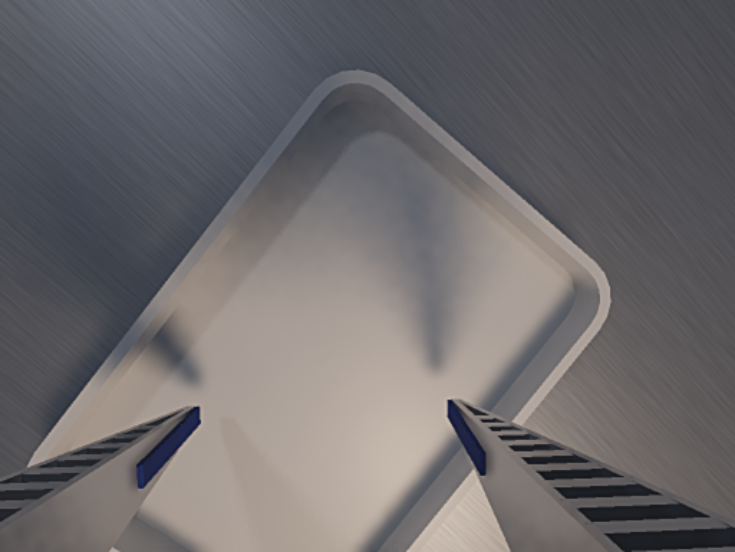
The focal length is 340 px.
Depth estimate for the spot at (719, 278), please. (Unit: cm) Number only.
13.3
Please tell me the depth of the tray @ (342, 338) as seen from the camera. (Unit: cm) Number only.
12.1
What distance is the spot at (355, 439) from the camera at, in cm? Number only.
12.5
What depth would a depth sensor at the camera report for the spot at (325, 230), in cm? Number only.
11.8
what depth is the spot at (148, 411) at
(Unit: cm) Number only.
11.9
